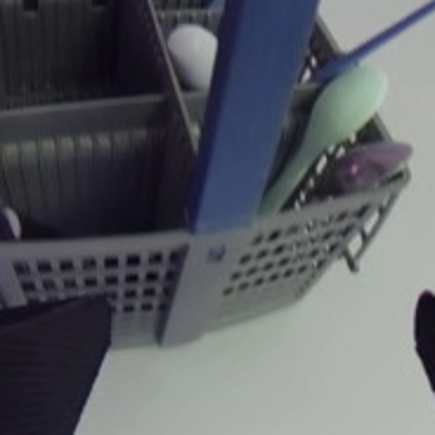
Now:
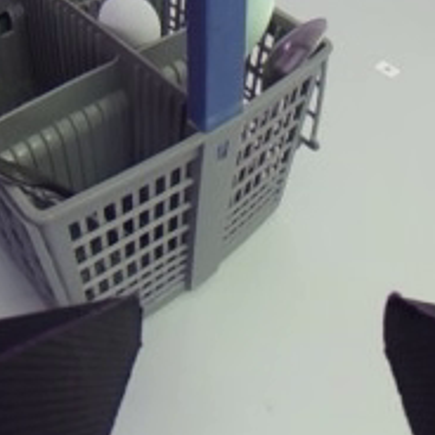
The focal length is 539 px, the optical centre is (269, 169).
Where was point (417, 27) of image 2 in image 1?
out of view
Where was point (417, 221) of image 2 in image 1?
out of view
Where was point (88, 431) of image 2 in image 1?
on the gripper
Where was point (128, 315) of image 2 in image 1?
on the gripper
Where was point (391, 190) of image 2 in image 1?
out of view
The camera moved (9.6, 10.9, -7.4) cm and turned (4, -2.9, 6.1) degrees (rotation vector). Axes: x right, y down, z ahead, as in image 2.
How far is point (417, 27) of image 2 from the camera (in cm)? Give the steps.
Match in image 1: out of view, so can't triangulate
Estimated depth ≈ 49.3 cm
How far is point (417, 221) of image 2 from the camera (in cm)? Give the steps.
Match in image 1: out of view, so can't triangulate
Estimated depth ≈ 32.9 cm
